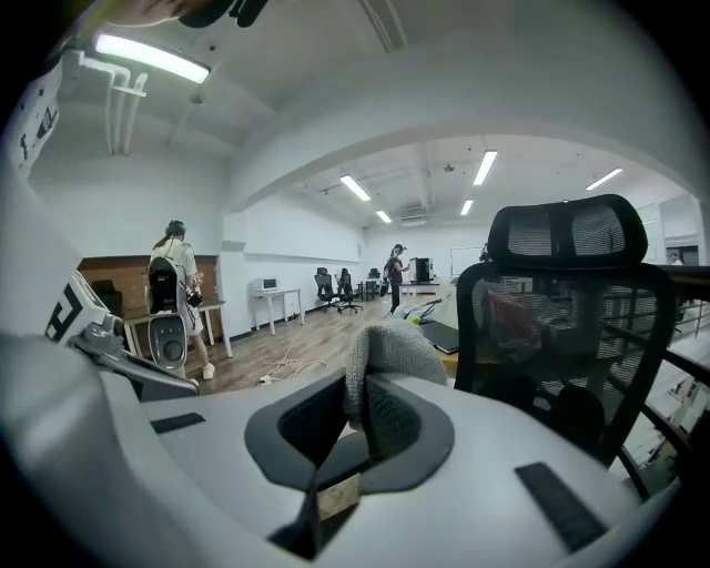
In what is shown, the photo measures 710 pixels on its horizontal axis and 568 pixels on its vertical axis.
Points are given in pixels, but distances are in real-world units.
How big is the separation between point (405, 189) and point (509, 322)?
15.772ft

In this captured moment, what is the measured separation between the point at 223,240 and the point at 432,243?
5.526 m

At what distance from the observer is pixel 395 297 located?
3.313 meters

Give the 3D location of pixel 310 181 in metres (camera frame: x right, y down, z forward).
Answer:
(-1.019, -2.310, 3.265)

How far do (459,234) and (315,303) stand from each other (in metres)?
4.930

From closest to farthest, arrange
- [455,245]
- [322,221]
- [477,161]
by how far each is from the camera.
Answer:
1. [477,161]
2. [322,221]
3. [455,245]

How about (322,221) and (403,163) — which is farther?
(322,221)

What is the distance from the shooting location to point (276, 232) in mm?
3161

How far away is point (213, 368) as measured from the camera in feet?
4.527

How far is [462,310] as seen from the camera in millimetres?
385

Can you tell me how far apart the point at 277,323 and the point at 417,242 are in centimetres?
483.7

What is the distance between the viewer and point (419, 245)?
5.348 m

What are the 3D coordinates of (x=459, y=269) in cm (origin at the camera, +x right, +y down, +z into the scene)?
(321.2, -52.5, 468.4)

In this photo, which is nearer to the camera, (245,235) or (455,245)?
(245,235)

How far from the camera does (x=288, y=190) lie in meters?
3.320

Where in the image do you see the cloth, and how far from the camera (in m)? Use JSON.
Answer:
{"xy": [388, 353], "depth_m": 0.099}

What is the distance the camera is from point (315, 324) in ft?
10.710

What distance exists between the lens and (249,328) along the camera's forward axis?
2634 millimetres
